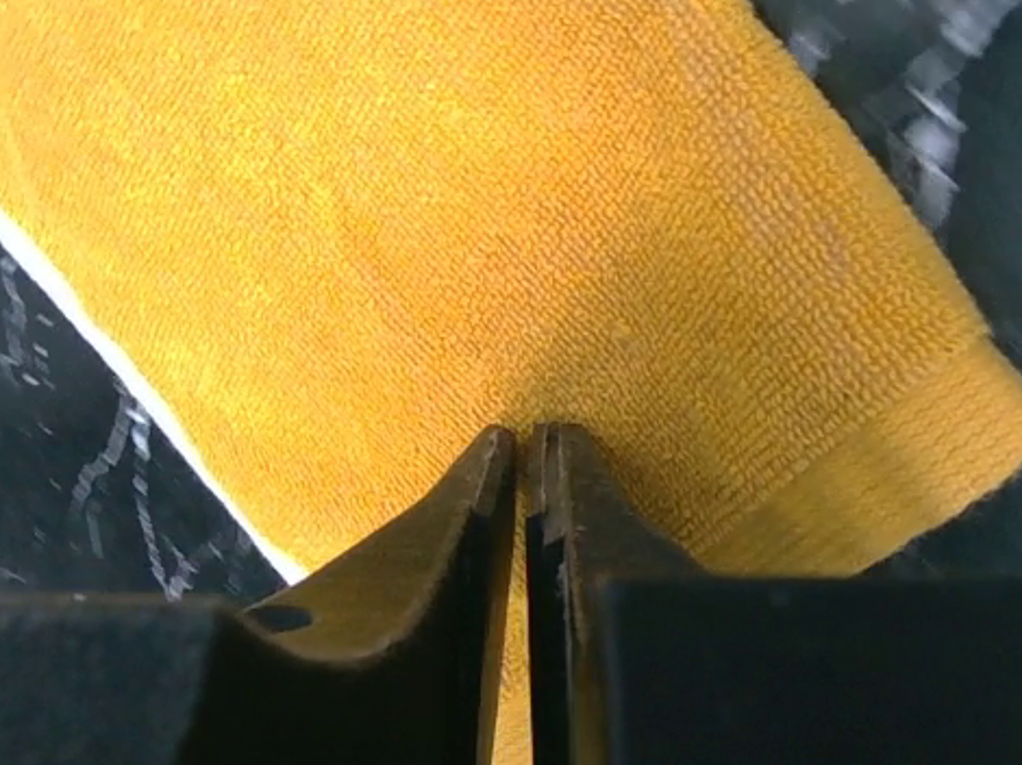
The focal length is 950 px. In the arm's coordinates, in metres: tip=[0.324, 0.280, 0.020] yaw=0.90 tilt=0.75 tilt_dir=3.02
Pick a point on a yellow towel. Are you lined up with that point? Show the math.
Yellow towel: pixel (314, 53)
Going straight down, the gripper lands at: (523, 442)
Gap right in the image: about -0.036 m
Gap up in the image: about 0.060 m
Image right, in the arm's axes = (cos(yaw), sin(yaw)) = (cos(0.90), sin(0.90)) = (0.622, 0.783)
Image up, in the arm's axes = (-sin(yaw), cos(yaw)) = (-0.783, 0.622)
Move = gap right * image right + gap up * image up = -0.036 * (0.622, 0.783) + 0.060 * (-0.783, 0.622) = (-0.069, 0.009) m
Target = tip + move = (0.324, 0.280) + (-0.069, 0.009) = (0.255, 0.289) m
Distance to move = sqrt((-0.069)^2 + 0.009^2) = 0.070 m
Lined up (within 0.02 m)? 0.070 >= 0.02, so no
